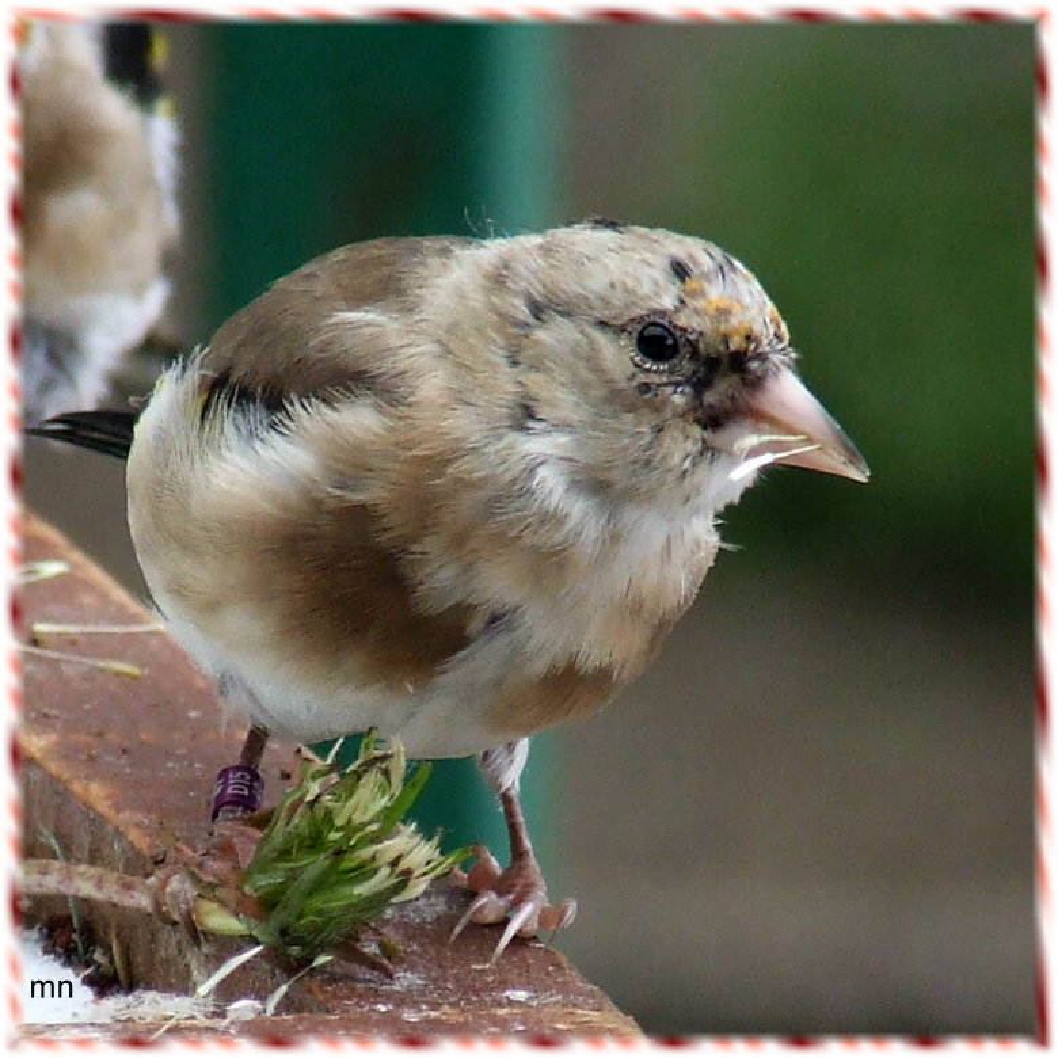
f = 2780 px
Camera-to-green sprout range? No need to be exact. Say it as you would aloud.
=> thirty centimetres
If I drew a straight line from the green sprout at (341, 853) to the pale brown bird at (459, 493), how long would it be? No need to be exact. Say it as you would aloud.
=> four centimetres
